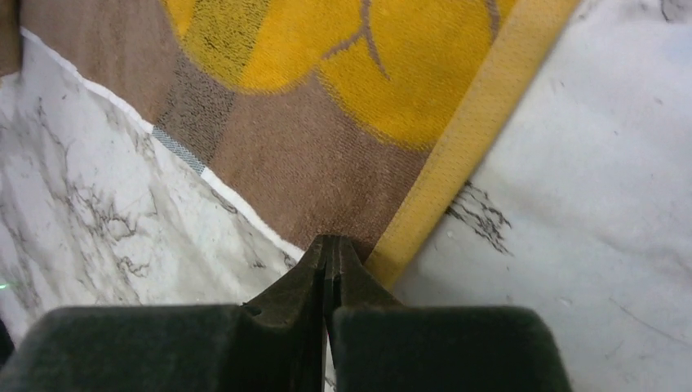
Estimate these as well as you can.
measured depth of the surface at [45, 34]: 26 cm
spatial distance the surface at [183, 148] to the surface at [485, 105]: 16 cm
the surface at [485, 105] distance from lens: 12 cm
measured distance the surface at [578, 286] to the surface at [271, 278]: 13 cm
